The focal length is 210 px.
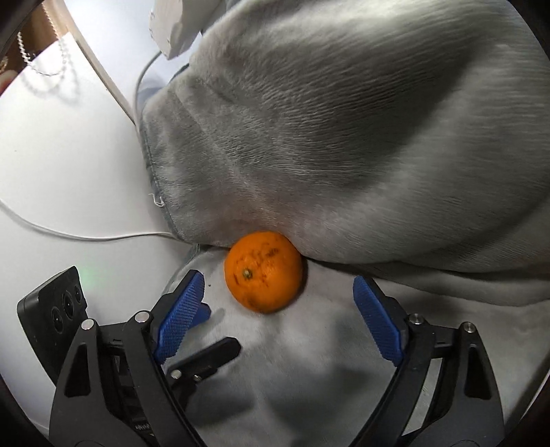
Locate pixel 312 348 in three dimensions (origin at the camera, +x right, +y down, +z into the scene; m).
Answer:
(0.029, 0.106, 0.146)

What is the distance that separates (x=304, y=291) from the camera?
183 mm

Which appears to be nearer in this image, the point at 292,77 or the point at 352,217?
the point at 292,77

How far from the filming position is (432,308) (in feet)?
0.393

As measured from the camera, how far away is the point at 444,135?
51 millimetres

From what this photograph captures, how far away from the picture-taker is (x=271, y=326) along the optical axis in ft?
0.570

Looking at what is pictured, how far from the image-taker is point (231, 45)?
6.3 cm

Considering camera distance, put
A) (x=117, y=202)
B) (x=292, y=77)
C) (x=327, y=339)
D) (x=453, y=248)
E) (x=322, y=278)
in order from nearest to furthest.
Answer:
(x=292, y=77), (x=453, y=248), (x=327, y=339), (x=322, y=278), (x=117, y=202)

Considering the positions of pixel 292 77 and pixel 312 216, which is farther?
pixel 312 216

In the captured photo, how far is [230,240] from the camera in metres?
0.225

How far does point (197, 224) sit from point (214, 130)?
109 millimetres

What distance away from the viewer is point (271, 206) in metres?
0.163

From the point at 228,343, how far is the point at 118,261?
0.655ft

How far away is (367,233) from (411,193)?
39 mm

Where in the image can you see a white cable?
[86, 237]

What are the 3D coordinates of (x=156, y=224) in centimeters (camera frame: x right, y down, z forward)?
(-16.4, 1.0, 25.7)

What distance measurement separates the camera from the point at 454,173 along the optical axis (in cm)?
5.5

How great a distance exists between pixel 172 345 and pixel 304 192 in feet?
0.356
